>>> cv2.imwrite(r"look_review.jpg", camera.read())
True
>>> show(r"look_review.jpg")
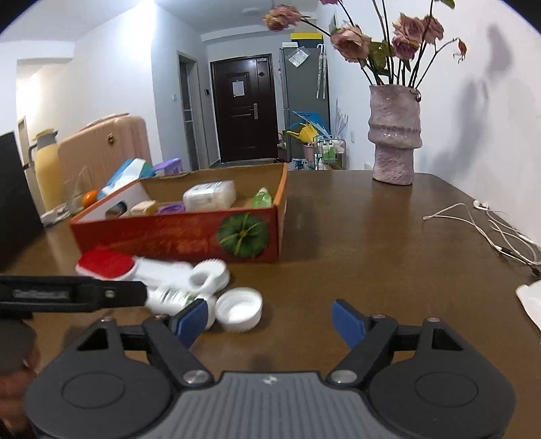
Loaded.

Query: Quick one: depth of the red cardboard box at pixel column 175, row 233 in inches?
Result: 11.1 inches.
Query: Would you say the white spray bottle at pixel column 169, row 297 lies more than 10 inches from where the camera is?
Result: No.
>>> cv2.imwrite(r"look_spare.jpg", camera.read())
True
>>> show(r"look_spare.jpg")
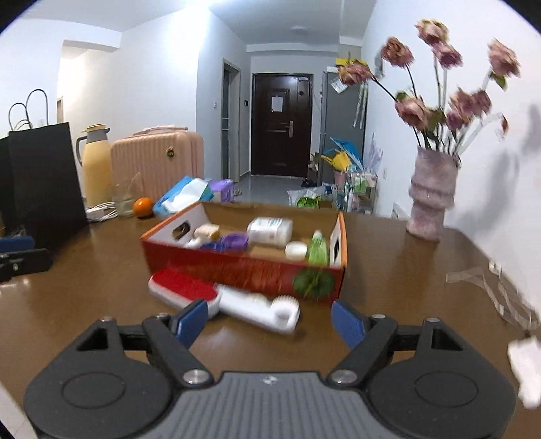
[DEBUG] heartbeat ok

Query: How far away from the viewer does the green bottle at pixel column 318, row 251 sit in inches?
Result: 18.1 inches.
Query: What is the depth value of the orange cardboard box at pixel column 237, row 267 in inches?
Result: 14.0 inches.
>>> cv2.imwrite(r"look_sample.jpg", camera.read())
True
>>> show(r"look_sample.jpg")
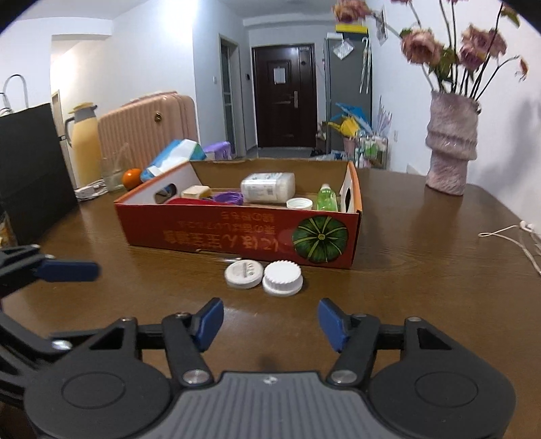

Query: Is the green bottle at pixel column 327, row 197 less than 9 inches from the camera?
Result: No.
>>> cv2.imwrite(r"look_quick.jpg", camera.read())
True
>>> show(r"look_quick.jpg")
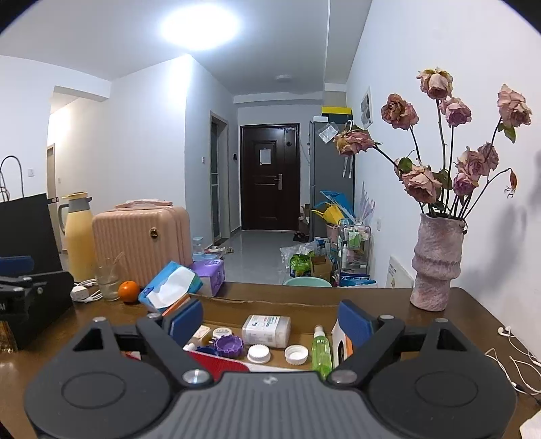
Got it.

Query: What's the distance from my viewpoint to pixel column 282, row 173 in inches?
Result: 188.3 inches.
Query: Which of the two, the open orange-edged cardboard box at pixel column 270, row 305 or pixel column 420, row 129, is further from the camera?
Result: Pixel column 420, row 129.
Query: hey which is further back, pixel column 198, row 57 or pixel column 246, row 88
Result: Pixel column 246, row 88.
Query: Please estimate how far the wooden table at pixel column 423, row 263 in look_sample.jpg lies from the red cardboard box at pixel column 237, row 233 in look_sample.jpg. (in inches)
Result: 9.1 inches.
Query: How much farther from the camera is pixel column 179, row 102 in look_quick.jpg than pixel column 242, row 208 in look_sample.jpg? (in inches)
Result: 89.2 inches.
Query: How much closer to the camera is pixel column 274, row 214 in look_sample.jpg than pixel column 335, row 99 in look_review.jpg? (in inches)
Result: 77.6 inches.
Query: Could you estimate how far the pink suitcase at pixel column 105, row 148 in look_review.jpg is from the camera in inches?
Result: 21.6 inches.
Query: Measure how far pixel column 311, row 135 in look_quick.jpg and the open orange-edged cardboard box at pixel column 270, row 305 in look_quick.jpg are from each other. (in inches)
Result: 114.2 inches.
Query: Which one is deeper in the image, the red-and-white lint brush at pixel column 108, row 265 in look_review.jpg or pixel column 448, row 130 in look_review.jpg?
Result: Pixel column 448, row 130 in look_review.jpg.
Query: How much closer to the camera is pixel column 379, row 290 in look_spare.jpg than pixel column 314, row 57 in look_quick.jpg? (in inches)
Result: 88.1 inches.
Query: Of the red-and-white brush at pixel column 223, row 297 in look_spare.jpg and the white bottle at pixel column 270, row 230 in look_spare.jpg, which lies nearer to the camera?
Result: The red-and-white brush.
